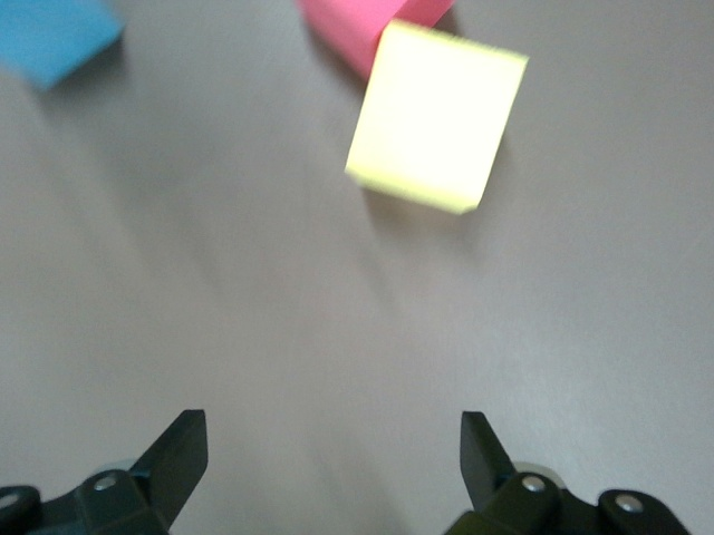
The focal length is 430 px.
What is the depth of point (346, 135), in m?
0.245
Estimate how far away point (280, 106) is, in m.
0.247
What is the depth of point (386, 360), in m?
0.255
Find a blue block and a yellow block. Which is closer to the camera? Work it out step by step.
Blue block: pixel (50, 38), depth ~ 23.0 cm
Yellow block: pixel (437, 117), depth ~ 18.3 cm
Compare the depths: 18.3 < 23.0
Closer: yellow block
